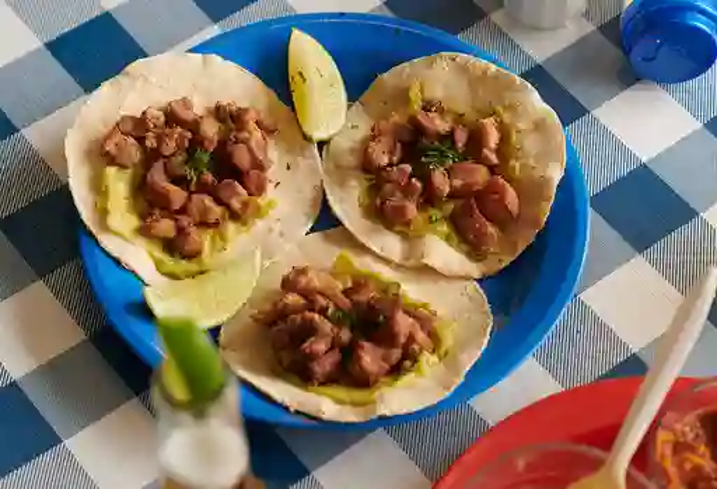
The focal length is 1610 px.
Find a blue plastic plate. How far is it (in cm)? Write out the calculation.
Location: (362, 65)
Opposite edges: (198, 48), (572, 287)
Size in the image = √((572 - 198)² + (287 - 48)²) = 444 px
Actual size ≈ 22.3 cm
Distance from the camera = focal length · actual size / size in the image = 1610 · 22.3 / 444 = 80.9 cm
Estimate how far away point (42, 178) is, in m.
0.849
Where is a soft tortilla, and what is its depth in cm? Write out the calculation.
Location: (388, 400)
Opposite edges: (220, 338), (489, 329)
Size in the image = √((489 - 220)² + (338 - 329)²) = 269 px
Actual size ≈ 13.0 cm
Distance from the camera = focal length · actual size / size in the image = 1610 · 13.0 / 269 = 77.8 cm
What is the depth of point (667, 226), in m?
0.855
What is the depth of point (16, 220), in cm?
83.6
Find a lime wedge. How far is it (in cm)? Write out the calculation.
Location: (206, 293)
Opposite edges: (151, 310), (258, 275)
Size in the image = √((258 - 151)² + (310 - 275)²) = 113 px
Actual size ≈ 5.4 cm
Distance from the camera = focal length · actual size / size in the image = 1610 · 5.4 / 113 = 76.9 cm
